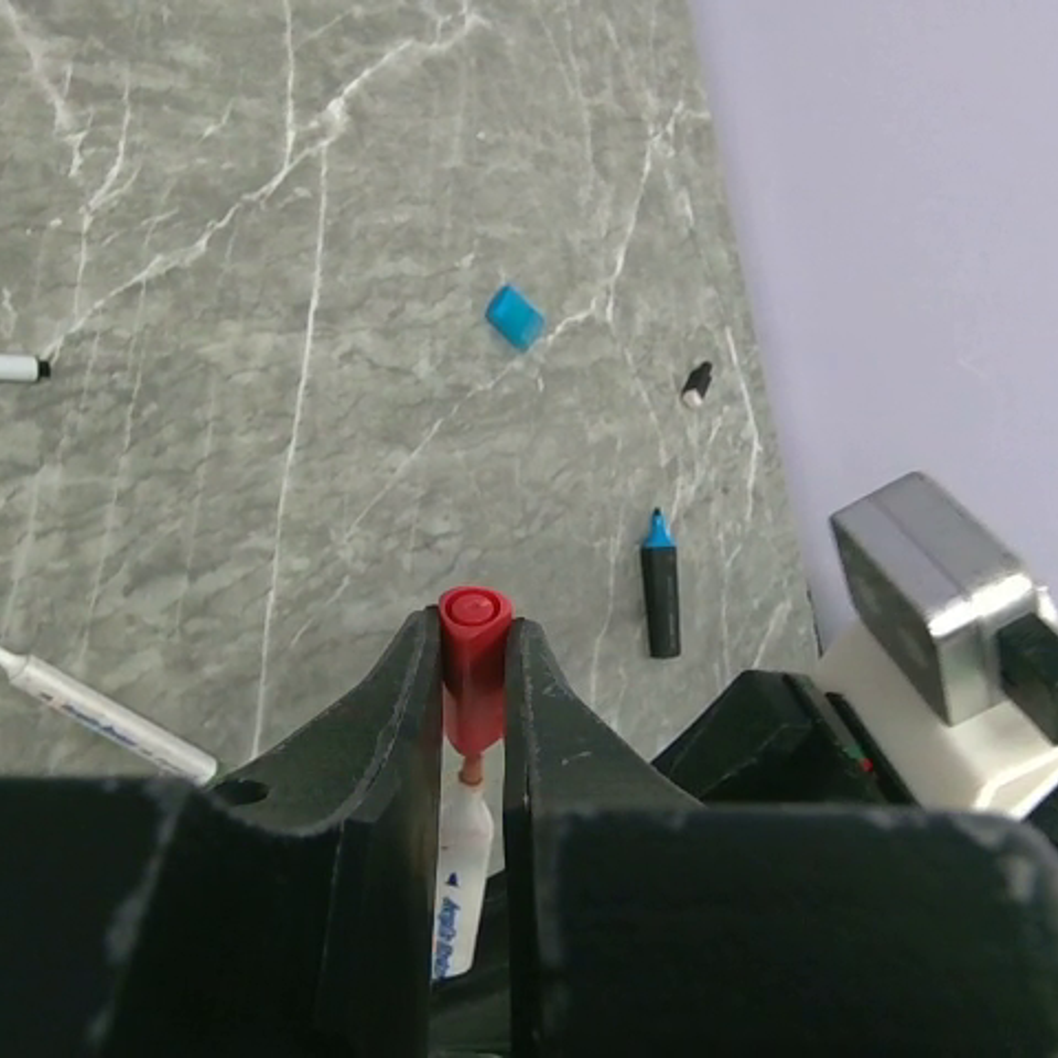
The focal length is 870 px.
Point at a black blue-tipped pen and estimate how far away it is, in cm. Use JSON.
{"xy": [662, 600], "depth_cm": 56.6}
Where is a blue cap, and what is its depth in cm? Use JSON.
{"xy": [514, 314], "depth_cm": 50.5}
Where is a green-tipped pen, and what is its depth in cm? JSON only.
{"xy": [91, 710], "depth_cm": 33.1}
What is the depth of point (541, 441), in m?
0.525
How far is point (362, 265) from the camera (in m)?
0.451
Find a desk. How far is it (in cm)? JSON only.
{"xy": [256, 221], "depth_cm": 41.2}
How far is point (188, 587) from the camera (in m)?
0.372
